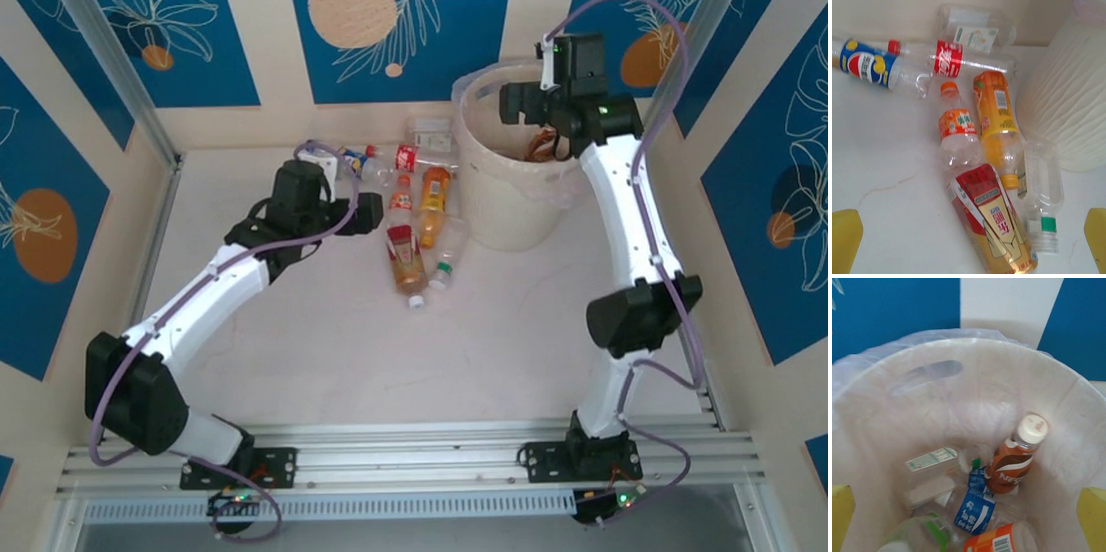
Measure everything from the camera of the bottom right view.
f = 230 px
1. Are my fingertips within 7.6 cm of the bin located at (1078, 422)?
No
